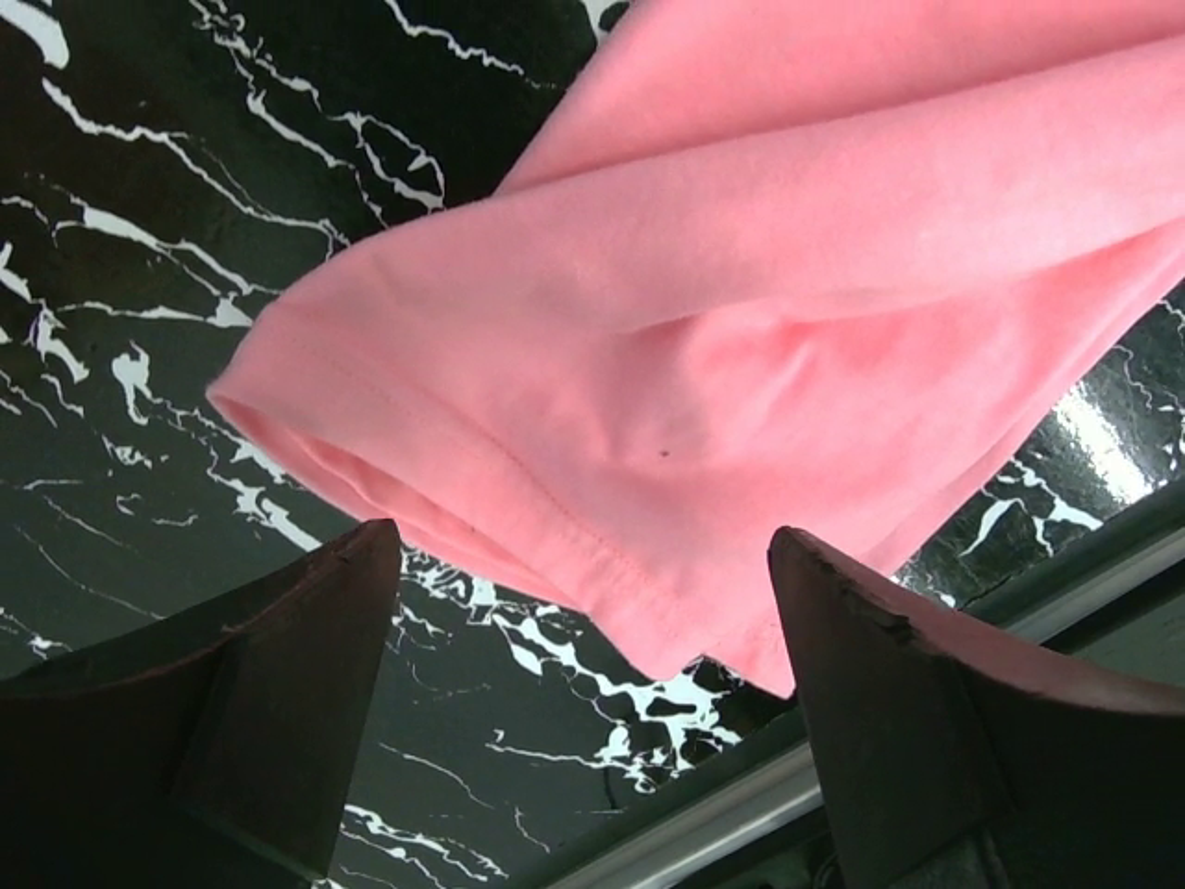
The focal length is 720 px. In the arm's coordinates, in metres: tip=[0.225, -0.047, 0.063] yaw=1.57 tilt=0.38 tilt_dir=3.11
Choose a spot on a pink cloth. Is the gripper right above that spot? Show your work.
Pink cloth: pixel (811, 249)
Spot straight below the gripper: (585, 458)
Error right in the image ≈ 0.043 m
Error up in the image ≈ 0.056 m
Image right, in the arm's axes = (cos(yaw), sin(yaw)) = (cos(1.57), sin(1.57)) = (0.001, 1.000)
Image up, in the arm's axes = (-sin(yaw), cos(yaw)) = (-1.000, 0.001)
Move = error right * image right + error up * image up = 0.043 * (0.001, 1.000) + 0.056 * (-1.000, 0.001) = (-0.056, 0.043) m
Target = tip + move = (0.225, -0.047) + (-0.056, 0.043) = (0.169, -0.004) m
Length of the move = sqrt((-0.056)^2 + 0.043^2) = 0.071 m
Lined up (within 0.02 m)? 0.071 >= 0.02, so no
